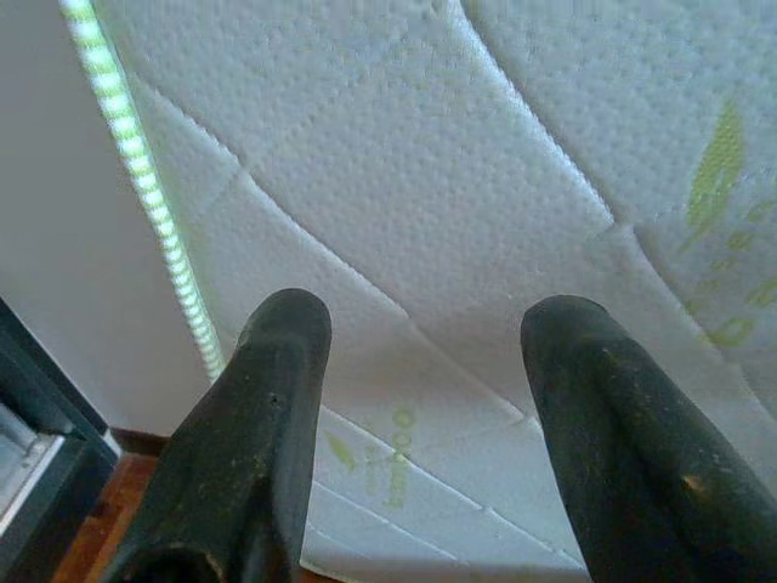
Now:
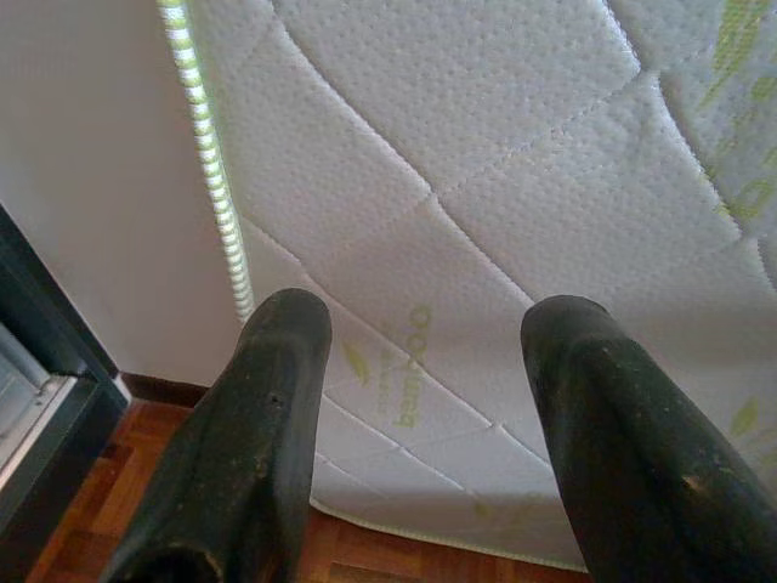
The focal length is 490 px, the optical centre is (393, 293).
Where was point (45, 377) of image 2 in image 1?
[32, 436]
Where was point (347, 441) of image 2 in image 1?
[337, 517]
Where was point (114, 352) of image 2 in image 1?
[103, 409]
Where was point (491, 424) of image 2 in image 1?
[481, 507]
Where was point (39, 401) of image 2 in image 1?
[26, 462]
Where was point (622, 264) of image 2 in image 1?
hidden
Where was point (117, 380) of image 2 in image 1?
[106, 436]
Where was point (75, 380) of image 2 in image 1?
[63, 439]
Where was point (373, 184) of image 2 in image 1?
[349, 311]
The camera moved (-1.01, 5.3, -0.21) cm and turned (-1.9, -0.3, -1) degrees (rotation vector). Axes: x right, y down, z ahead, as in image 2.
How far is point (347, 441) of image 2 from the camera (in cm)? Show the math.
In image 1: (337, 517)
Lens distortion: small
Without the rotation = (337, 517) rotated by (1.9, 0.3, 1) degrees = (337, 497)
Shift in y = 497 − 441 = 56 px
Pixels from centre = 497 − 293 = 204 px
Depth = (focal length × move down − pixels from centre × move ahead) / shift = (490 × 5.3 − 204 × (-0.21)) / 56 = (2597 − (-42.84)) / 56 = 2639.84 / 56 = 47.1 cm
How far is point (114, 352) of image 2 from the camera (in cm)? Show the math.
In image 1: (103, 409)
Lens distortion: small
Without the rotation = (103, 409) rotated by (1.9, 0.3, 1) degrees = (107, 387)
Shift in y = 387 − 352 = 35 px
Pixels from centre = 387 − 293 = 94 px
Depth = (focal length × move down − pixels from centre × move ahead) / shift = (490 × 5.3 − 94 × (-0.21)) / 35 = (2597 − (-19.74)) / 35 = 2616.74 / 35 = 74.8 cm
